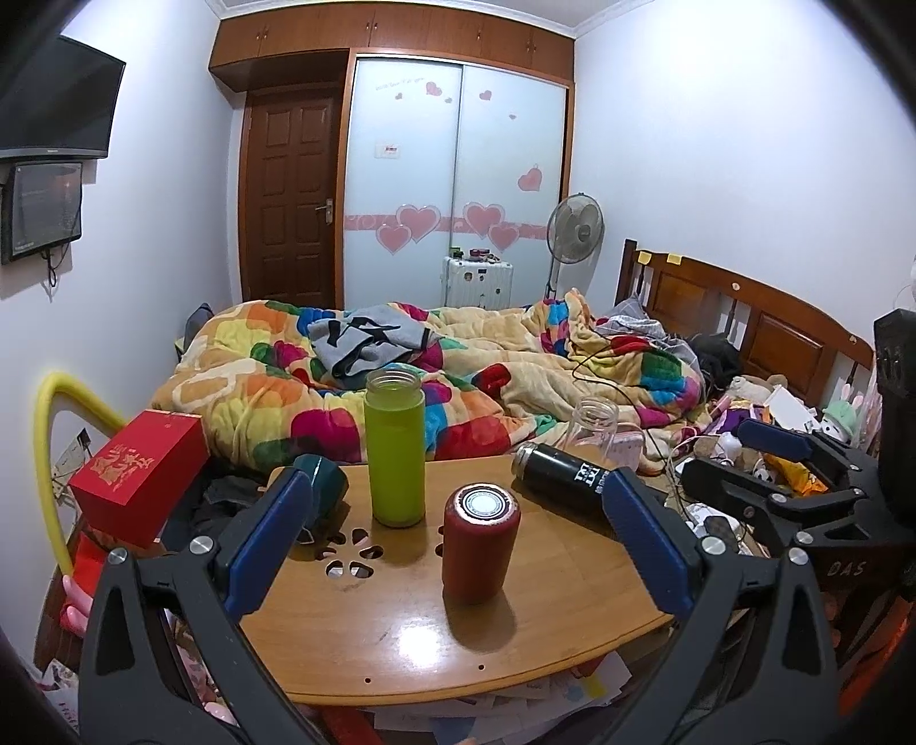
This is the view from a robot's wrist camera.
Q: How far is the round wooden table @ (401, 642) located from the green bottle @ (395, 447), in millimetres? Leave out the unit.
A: 195
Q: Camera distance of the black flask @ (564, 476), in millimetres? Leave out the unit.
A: 413
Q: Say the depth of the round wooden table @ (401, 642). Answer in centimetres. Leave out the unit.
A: 24.7
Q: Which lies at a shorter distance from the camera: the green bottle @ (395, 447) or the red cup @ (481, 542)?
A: red cup
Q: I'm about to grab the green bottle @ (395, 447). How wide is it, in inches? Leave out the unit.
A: 2.4
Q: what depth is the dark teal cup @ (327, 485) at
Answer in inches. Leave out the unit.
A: 14.3
